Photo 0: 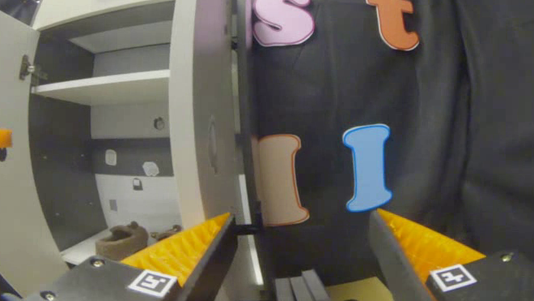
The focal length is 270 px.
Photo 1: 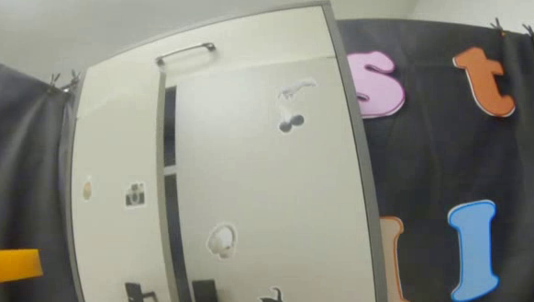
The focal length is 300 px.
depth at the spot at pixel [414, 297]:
62 cm.
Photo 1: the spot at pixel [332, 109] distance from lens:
42 cm.
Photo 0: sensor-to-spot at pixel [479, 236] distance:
64 cm.
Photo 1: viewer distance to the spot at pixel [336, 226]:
37 cm.
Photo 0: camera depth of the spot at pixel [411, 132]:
74 cm.
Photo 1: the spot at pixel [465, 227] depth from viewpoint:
63 cm.
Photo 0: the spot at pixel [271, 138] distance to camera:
76 cm.
